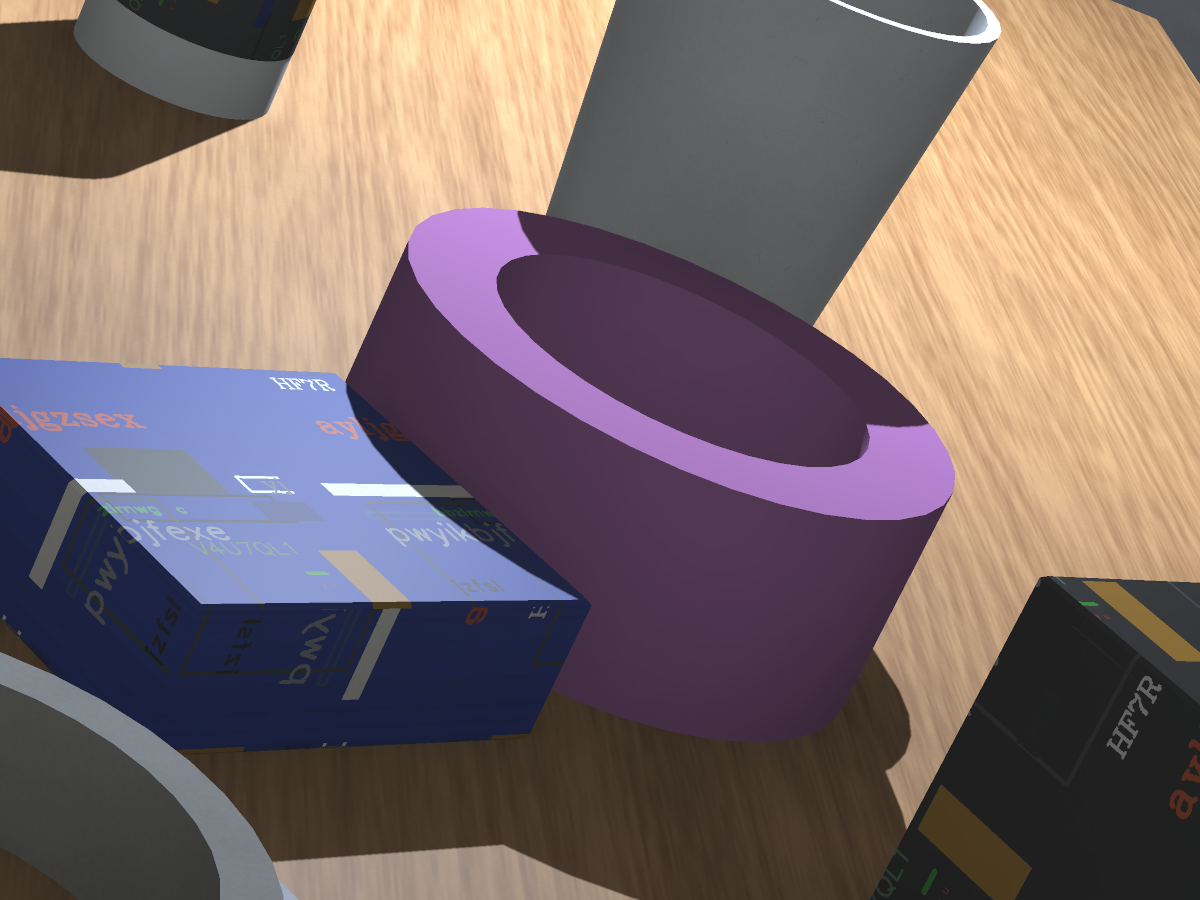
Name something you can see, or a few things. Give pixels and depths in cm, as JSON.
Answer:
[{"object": "box", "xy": [263, 563], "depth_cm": 65.6}]

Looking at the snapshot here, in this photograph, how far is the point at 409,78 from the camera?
101.2 cm

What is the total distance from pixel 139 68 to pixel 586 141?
12.5 cm

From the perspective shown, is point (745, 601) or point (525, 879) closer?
point (525, 879)

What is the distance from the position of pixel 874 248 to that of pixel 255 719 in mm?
424

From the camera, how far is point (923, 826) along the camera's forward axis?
671 mm

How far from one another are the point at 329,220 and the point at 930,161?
0.29m

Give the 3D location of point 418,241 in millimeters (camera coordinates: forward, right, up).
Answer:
(761, -33, 38)

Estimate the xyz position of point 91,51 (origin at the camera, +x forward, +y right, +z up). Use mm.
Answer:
(926, -114, 89)

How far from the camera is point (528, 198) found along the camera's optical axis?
0.97 metres

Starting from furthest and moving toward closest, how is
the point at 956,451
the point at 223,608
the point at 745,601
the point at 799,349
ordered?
1. the point at 956,451
2. the point at 799,349
3. the point at 745,601
4. the point at 223,608

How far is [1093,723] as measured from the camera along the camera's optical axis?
2.124 ft

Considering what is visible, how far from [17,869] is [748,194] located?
280 millimetres

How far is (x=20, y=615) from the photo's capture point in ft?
2.17

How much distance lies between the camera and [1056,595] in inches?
25.75

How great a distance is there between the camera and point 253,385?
0.72 m

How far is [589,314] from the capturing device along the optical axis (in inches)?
31.50

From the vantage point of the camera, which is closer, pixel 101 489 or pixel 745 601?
pixel 101 489
